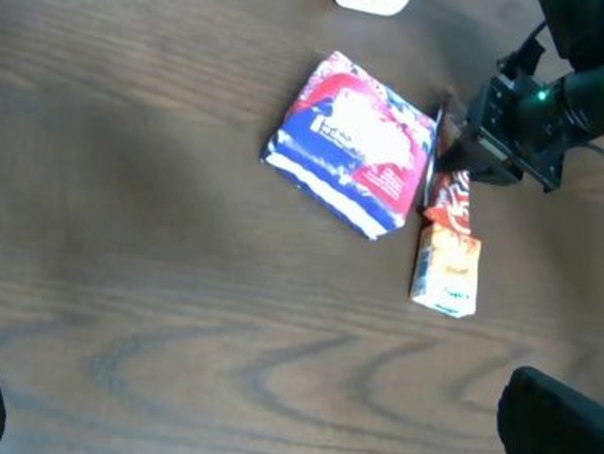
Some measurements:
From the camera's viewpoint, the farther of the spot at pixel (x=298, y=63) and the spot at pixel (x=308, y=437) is the spot at pixel (x=298, y=63).
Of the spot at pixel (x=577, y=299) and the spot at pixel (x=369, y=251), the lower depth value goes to the spot at pixel (x=369, y=251).
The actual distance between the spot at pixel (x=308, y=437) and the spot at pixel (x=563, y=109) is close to 0.33 m.
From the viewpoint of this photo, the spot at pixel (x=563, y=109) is 0.43 m away.
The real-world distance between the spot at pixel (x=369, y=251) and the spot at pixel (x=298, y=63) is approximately 0.20 m.
